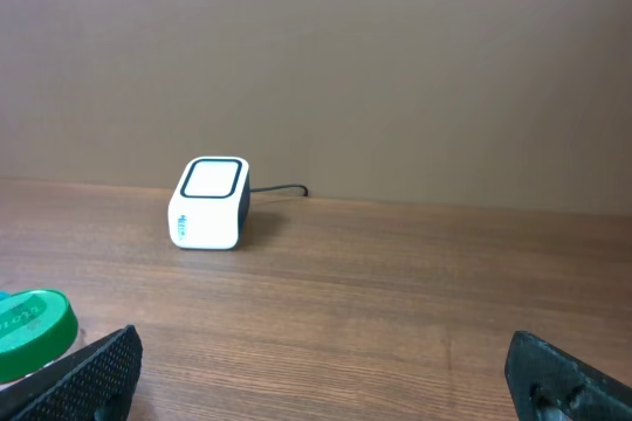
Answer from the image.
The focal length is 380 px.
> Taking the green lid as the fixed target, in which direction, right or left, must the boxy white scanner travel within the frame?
left
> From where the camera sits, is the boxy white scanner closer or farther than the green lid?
farther
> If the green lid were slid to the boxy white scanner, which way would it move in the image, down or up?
up
